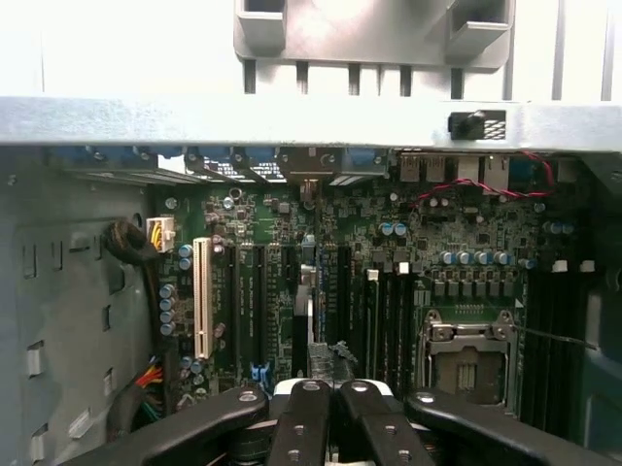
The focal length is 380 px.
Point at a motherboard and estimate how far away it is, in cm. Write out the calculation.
Pixel: (402, 267)
Opposite edges: (159, 274), (527, 283)
Apparent size = √((527 − 159)² + (283 − 274)²) = 368 px
Physical size ≈ 27.4 cm
Distance from the camera = focal length × physical size ÷ apparent size = 380 × 27.4 ÷ 368 = 28.3 cm
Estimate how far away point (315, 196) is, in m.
0.276
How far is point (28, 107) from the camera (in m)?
0.124
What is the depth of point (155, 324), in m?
0.281
